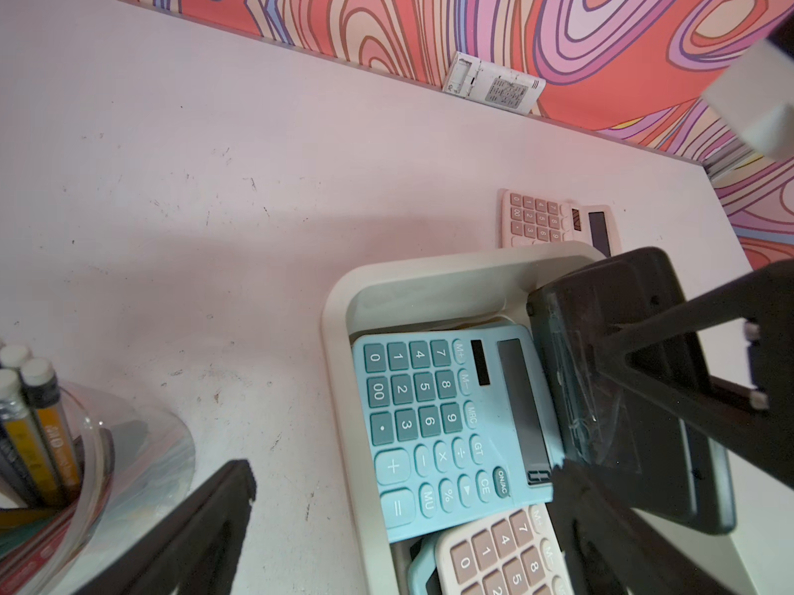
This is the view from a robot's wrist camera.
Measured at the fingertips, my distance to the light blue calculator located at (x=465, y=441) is 12.4cm.
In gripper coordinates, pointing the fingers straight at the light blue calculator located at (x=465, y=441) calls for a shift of 4.1cm right and 8.2cm down.
